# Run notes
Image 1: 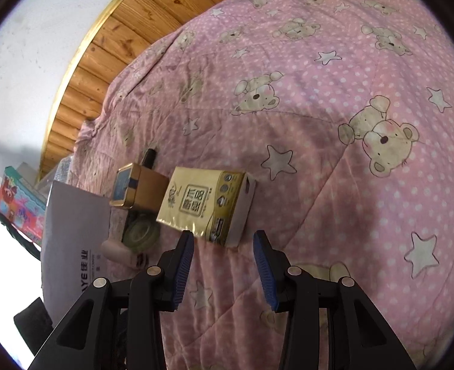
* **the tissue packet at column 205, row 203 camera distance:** 13 centimeters.
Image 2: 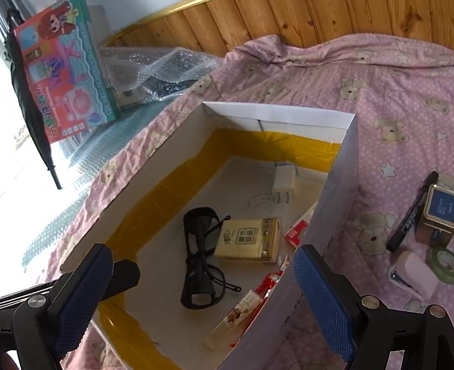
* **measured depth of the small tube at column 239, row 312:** 26 centimeters.
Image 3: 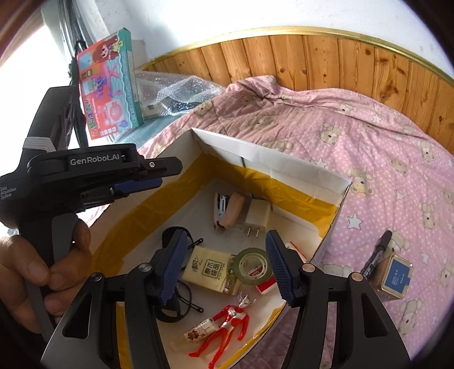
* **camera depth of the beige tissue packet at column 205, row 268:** 21 centimeters.
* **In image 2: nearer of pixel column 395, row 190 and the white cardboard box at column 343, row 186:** The white cardboard box at column 343, row 186.
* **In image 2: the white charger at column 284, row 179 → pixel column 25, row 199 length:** 91 centimeters.
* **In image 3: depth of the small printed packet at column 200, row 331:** 16 centimeters.
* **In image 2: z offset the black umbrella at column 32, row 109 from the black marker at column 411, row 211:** 38 centimeters.
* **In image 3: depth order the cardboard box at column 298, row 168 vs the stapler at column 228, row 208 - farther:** The stapler.
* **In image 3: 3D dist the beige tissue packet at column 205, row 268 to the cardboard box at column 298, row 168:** 16 centimeters.
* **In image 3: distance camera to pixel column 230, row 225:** 25 centimeters.
